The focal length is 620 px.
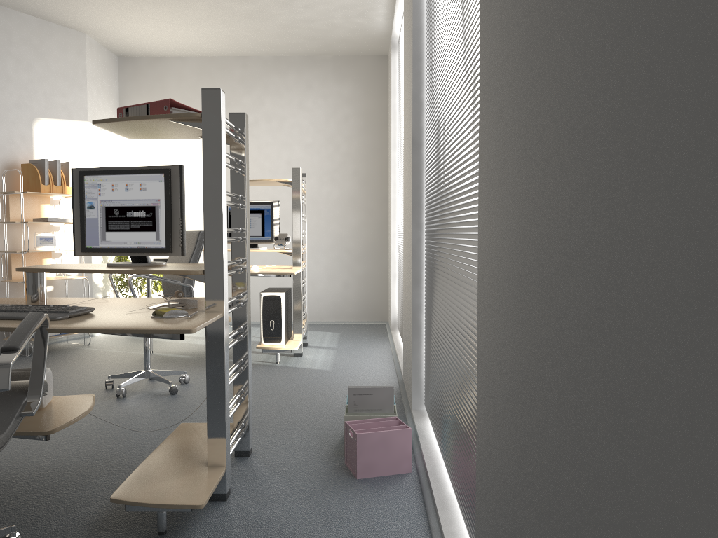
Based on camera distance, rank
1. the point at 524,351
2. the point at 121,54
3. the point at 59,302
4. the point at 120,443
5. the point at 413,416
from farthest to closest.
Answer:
1. the point at 121,54
2. the point at 413,416
3. the point at 120,443
4. the point at 59,302
5. the point at 524,351

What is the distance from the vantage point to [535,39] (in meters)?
0.92

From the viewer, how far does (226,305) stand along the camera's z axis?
238cm

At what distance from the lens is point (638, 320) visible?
57 cm

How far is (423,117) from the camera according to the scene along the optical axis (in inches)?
132

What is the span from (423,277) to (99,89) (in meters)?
4.69

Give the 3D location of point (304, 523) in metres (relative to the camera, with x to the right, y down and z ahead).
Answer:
(-0.19, 0.90, 2.20)

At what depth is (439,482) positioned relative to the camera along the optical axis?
2.43 meters

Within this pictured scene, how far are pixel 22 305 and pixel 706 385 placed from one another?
2.42 meters

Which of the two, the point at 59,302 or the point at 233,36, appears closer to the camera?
the point at 59,302

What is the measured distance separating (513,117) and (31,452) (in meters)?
2.83

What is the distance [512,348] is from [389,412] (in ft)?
6.26

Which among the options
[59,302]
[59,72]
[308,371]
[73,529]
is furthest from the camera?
[59,72]

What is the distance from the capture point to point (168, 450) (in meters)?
2.56

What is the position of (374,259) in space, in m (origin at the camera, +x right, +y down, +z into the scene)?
(0.17, -0.11, 7.00)

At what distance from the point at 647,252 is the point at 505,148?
1.97ft

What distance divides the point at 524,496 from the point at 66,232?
5.90 meters

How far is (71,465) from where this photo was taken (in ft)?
9.05

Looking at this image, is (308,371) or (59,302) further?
(308,371)

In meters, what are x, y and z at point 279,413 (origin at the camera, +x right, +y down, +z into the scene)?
(-0.45, 0.83, 3.54)

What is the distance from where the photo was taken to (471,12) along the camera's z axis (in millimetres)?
1872

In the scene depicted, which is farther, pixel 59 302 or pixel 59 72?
pixel 59 72

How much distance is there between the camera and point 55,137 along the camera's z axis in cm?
583
